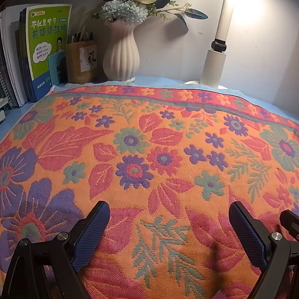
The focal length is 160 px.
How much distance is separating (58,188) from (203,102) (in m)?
0.27

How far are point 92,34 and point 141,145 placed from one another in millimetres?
385

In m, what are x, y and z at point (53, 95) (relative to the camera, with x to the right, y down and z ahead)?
(-0.217, -0.122, 0.291)

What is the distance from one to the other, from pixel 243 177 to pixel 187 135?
0.308ft

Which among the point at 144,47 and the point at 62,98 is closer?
the point at 62,98

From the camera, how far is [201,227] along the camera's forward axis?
0.388ft

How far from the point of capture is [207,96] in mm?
278

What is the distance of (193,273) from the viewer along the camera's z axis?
89 mm

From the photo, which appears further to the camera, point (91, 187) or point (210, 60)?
point (210, 60)

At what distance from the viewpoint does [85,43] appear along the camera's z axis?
1.020 ft

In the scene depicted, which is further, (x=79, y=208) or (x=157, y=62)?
(x=157, y=62)

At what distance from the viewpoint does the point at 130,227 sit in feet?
0.39

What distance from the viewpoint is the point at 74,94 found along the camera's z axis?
0.29 metres

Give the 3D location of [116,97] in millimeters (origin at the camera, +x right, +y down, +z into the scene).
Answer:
(-64, -97, 280)

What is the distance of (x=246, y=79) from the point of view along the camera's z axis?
1.228 feet

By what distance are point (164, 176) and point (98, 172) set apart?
7.0 centimetres

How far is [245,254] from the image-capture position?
3.74 inches
